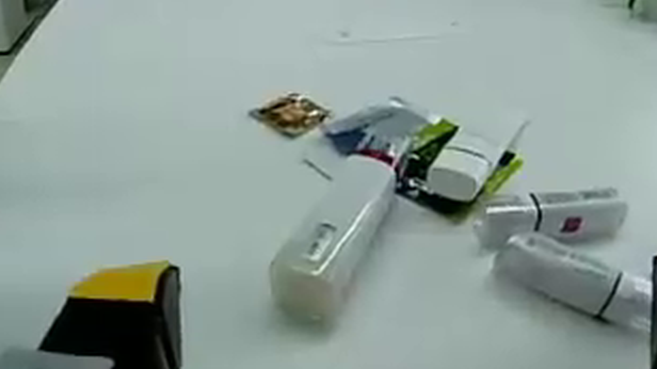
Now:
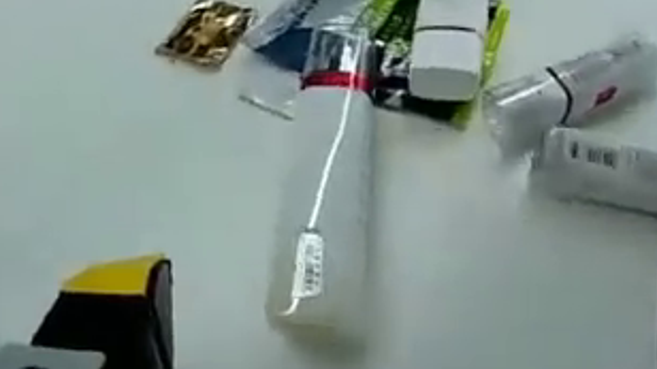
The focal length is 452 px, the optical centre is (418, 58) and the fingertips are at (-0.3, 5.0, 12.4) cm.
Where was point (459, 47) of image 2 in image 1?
[470, 164]
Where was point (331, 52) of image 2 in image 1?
[380, 145]
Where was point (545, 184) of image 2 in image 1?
[504, 268]
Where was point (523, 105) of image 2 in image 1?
[504, 215]
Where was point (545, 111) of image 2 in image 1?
[519, 221]
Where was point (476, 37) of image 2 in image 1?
[486, 163]
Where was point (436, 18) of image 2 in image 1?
[460, 143]
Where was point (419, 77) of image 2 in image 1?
[434, 175]
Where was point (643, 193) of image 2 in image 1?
[578, 286]
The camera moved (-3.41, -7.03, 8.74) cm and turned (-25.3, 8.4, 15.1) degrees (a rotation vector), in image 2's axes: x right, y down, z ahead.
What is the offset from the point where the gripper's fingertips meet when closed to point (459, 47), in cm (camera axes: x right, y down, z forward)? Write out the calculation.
Match in image 1: (470, 164)
Lens distortion: small
With the camera's turn undone = (470, 164) rotated by (25.3, -8.4, -15.1) degrees = (402, -45)
Shift in y = -45 − 47 = -92 px
Pixels from centre = -45 − 58 = -103 px
Depth = (focal length × move down − pixels from centre × move ahead) / shift = (452 × (-7.03) − (-103) × 8.74) / (-92) = (-3177.56 − (-900.22)) / (-92) = -2277.34 / (-92) = 24.8 cm
Right of the camera = (x − centre x) × depth / focal length = (459 − 418) × 24.8 / 452 = 2.2 cm
Down from the camera = (y − centre y) × depth / focal length = (47 − 58) × 24.8 / 452 = -0.6 cm
From the fingertips = (right, down, depth) − fingertips = (2.2, -0.6, 24.8) − (-0.3, 5.0, 12.4) = (2.5, -5.6, 12.4) cm
Between the fingers? no
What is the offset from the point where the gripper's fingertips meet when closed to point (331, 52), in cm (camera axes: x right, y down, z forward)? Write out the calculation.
Match in image 1: (380, 145)
Lens distortion: small
With the camera's turn undone = (380, 145) rotated by (25.3, -8.4, -15.1) degrees = (309, -40)
Shift in y = -40 − 52 = -92 px
Pixels from centre = -40 − 58 = -98 px
Depth = (focal length × move down − pixels from centre × move ahead) / shift = (452 × (-7.03) − (-98) × 8.74) / (-92) = (-3177.56 − (-856.52)) / (-92) = -2321.04 / (-92) = 25.2 cm
Right of the camera = (x − centre x) × depth / focal length = (331 − 418) × 25.2 / 452 = -4.9 cm
Down from the camera = (y − centre y) × depth / focal length = (52 − 58) × 25.2 / 452 = -0.3 cm
From the fingertips = (right, down, depth) − fingertips = (-4.9, -0.3, 25.2) − (-0.3, 5.0, 12.4) = (-4.6, -5.3, 12.8) cm
Between the fingers? no
